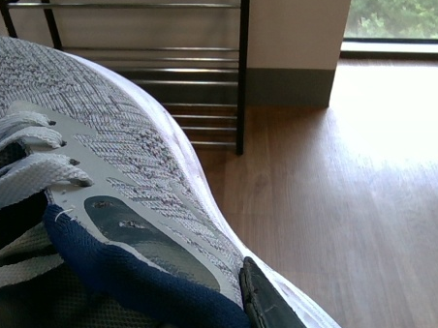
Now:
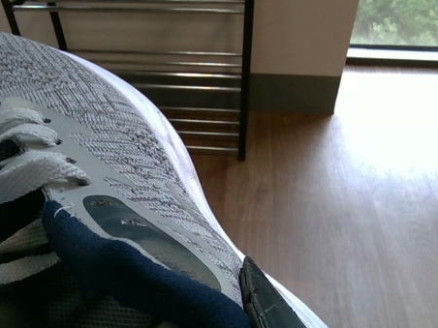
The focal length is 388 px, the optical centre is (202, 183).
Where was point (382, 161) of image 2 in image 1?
[378, 152]
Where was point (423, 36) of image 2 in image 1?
[413, 29]
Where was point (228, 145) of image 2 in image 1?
[225, 140]
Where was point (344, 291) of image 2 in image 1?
[345, 280]
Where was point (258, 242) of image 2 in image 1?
[258, 234]
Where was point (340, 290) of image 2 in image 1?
[341, 279]
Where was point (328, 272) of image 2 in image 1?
[328, 262]
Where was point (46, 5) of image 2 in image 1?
[40, 2]
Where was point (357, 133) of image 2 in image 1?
[352, 125]
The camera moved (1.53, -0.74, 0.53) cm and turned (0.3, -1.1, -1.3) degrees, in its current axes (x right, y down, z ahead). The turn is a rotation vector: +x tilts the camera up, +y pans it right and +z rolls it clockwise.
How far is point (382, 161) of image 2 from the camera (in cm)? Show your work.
Same point in image 1: (378, 152)
Lens distortion: small
Corrected for the turn = (378, 152) rotated by (-0.3, 1.1, 1.3) degrees = (388, 158)
Disparity in x = 388 - 382 = 6 px, too small to triangulate
Estimated depth: about 98.0 cm
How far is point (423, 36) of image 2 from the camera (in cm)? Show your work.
Same point in image 1: (413, 29)
Lens distortion: small
Corrected for the turn = (413, 29) rotated by (-0.3, 1.1, 1.3) degrees = (426, 35)
Disparity in x = 426 - 423 = 3 px, too small to triangulate
Estimated depth: about 135.2 cm
